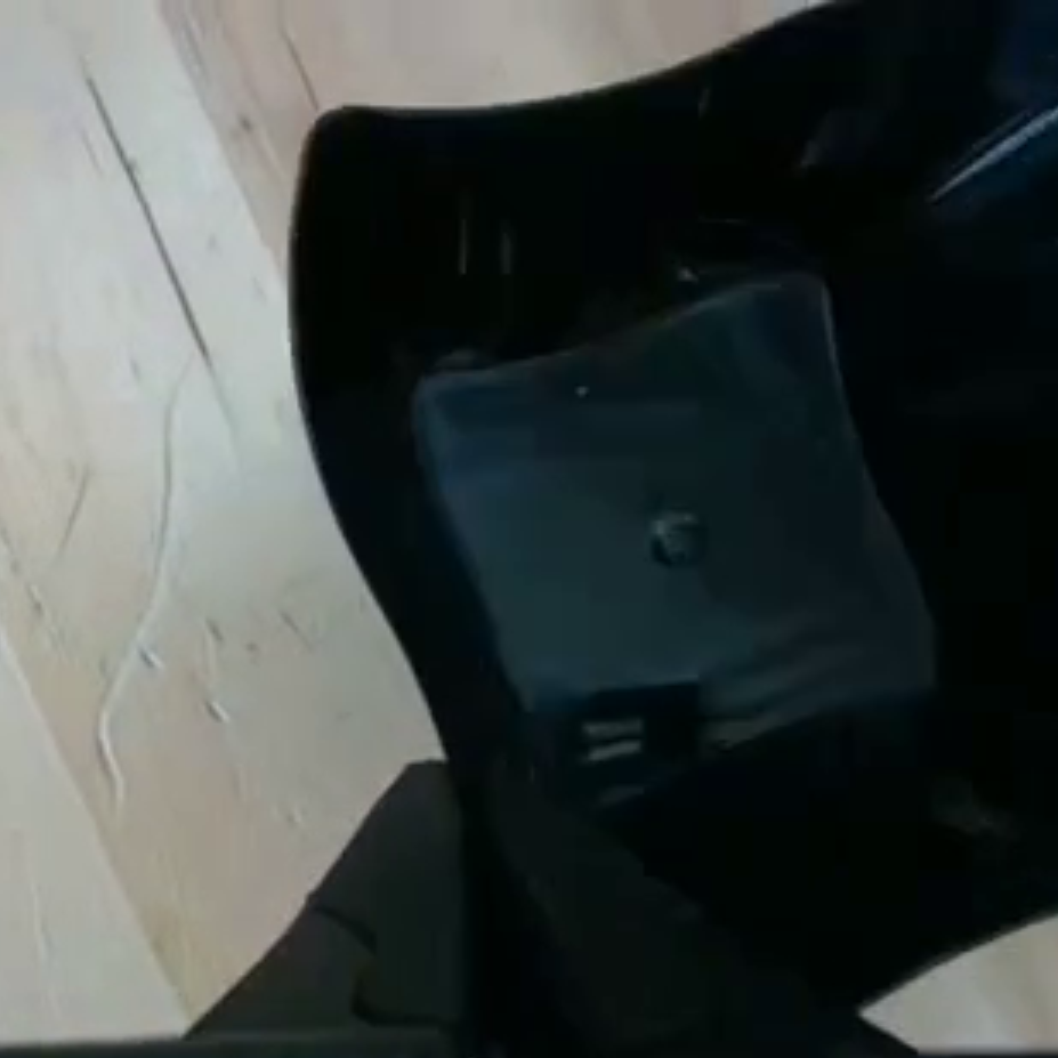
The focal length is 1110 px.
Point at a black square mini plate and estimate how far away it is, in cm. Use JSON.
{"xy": [820, 446], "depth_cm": 13.2}
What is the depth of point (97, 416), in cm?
13.0
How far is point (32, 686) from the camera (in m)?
0.129
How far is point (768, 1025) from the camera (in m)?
0.061
